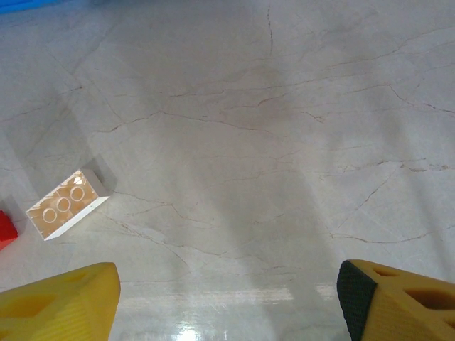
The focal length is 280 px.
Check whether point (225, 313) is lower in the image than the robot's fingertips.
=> Yes.
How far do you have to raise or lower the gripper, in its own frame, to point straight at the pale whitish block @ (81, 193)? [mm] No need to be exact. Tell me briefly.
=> It's 51 mm down in the gripper's frame.
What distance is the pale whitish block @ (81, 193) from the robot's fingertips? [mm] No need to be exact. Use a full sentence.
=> The Euclidean distance from the gripper fingertips to the pale whitish block @ (81, 193) is 195 mm.
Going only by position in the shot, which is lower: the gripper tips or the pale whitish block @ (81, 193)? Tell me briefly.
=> In the shot, the gripper tips appear lower than the pale whitish block @ (81, 193).
